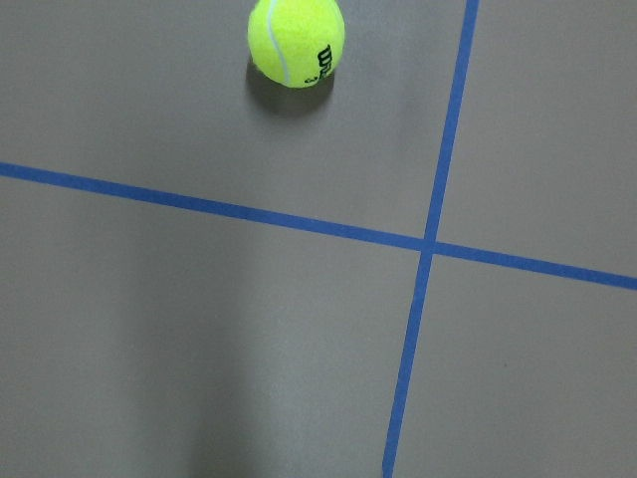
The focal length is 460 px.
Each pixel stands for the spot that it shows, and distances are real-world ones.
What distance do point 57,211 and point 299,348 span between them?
0.702 ft

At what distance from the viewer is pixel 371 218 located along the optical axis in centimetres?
36.7

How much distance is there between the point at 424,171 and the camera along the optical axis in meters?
0.37

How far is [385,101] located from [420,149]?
0.05 metres

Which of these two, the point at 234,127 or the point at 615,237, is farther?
the point at 615,237

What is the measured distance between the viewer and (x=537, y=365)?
37.9 cm

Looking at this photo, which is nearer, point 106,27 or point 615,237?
point 106,27

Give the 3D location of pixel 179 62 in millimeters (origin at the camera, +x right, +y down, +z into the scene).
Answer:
(-107, -135, 354)

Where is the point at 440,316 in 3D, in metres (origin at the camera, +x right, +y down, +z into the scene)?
(0.099, 0.064, 0.373)

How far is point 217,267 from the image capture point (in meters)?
0.36

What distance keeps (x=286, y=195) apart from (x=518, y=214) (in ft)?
0.62

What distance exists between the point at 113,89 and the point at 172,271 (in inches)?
5.77

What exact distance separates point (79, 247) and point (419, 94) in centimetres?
29.2

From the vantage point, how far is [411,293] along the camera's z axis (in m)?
0.37

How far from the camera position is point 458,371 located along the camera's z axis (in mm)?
375

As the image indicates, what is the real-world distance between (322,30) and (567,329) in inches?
11.98

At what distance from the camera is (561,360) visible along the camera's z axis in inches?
14.99

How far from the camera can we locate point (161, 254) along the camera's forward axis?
356mm

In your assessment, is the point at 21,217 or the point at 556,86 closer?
the point at 21,217

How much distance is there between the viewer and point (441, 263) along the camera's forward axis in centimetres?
37.2

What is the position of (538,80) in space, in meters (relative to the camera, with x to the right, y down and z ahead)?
(0.179, -0.128, 0.373)
